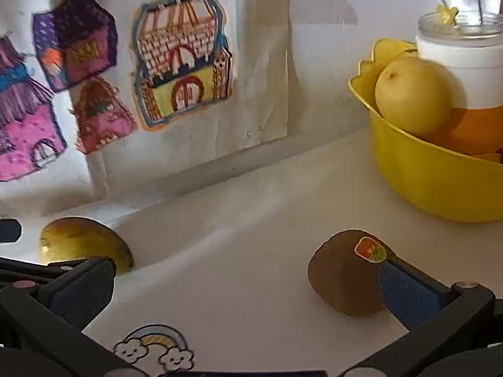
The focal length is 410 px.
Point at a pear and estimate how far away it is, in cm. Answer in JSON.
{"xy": [84, 242], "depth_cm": 28.0}
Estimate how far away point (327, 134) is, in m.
0.42
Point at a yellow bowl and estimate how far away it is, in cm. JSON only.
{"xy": [460, 179], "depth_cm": 26.5}
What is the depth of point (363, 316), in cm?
26.5
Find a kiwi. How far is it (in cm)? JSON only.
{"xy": [343, 277], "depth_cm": 25.1}
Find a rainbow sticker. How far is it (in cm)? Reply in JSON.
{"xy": [155, 349], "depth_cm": 25.7}
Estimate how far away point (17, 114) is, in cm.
26.9
